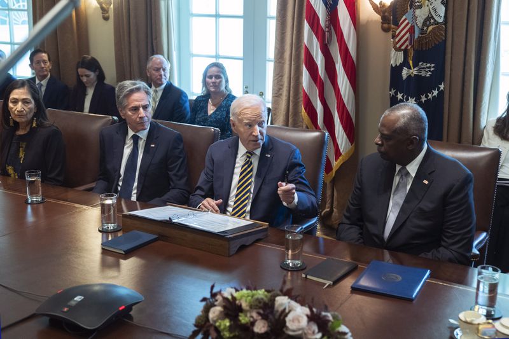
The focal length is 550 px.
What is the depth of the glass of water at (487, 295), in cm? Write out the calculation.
Edges: (487, 265), (488, 318)
True size: about 14.8 cm
Size in pixels = sqrt((488 - 487)^2 + (318 - 265)^2) = 53 px
Distance = focal length * true size / size in pixels = 550 * 14.8 / 53 = 153.6 cm
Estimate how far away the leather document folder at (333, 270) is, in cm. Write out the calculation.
Edges: (302, 276), (357, 265)
True size: about 18.3 cm
Size in pixels = sqrt((357 - 302)^2 + (276 - 265)^2) = 56 px
Distance = focal length * true size / size in pixels = 550 * 18.3 / 56 = 179.7 cm
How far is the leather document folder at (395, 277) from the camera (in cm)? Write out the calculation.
Edges: (351, 288), (430, 271)
True size: about 25.3 cm
Size in pixels = sqrt((430 - 351)^2 + (288 - 271)^2) = 81 px
Distance = focal length * true size / size in pixels = 550 * 25.3 / 81 = 171.8 cm
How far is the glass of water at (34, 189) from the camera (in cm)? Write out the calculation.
Edges: (33, 170), (34, 203)
True size: about 16.1 cm
Size in pixels = sqrt((34 - 33)^2 + (203 - 170)^2) = 33 px
Distance = focal length * true size / size in pixels = 550 * 16.1 / 33 = 268.3 cm
